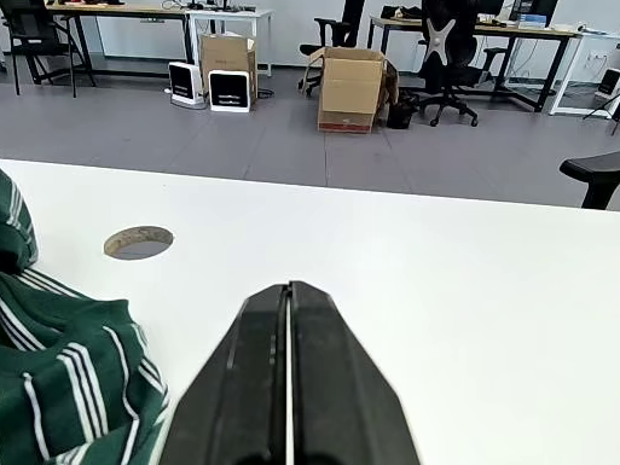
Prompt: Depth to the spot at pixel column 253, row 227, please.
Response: Approximately 34.8 centimetres.

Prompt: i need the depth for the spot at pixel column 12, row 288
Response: Approximately 23.0 centimetres.

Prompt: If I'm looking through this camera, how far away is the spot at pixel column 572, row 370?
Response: Approximately 23.9 centimetres.

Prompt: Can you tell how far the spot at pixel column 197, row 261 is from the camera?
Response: Approximately 30.2 centimetres.

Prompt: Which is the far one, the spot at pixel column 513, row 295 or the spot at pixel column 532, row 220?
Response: The spot at pixel column 532, row 220.

